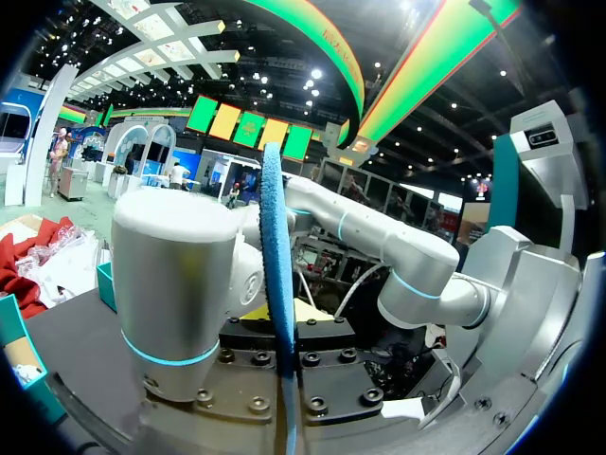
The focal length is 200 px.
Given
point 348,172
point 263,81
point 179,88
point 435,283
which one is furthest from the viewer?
point 179,88

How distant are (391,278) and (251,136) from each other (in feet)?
24.482

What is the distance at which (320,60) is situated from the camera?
150.09 inches

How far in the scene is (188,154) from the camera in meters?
6.272

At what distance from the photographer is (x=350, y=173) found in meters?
2.220

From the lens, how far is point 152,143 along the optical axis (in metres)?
4.610

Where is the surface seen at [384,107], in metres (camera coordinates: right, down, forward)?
(2.574, -3.358, 4.577)

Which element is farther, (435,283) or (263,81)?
(263,81)

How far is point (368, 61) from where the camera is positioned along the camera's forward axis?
3652mm

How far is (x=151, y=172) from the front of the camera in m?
4.772

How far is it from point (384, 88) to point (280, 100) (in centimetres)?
391.7

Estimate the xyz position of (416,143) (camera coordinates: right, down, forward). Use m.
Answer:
(4.545, -3.060, 6.047)

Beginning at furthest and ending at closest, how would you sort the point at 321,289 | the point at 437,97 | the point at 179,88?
1. the point at 179,88
2. the point at 437,97
3. the point at 321,289

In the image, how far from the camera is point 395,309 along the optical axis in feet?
1.049

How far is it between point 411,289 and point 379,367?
1.785m

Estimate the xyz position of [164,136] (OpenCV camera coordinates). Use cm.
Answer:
(-409.6, -281.4, 487.9)

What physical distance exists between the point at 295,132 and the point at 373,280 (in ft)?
20.591

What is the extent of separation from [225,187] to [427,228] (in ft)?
21.180

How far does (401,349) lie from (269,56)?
7.055 m

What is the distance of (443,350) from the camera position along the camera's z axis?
78.0 cm

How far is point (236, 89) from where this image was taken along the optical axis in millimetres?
6113

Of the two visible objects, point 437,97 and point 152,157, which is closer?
point 437,97

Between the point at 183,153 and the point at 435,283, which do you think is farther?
the point at 183,153
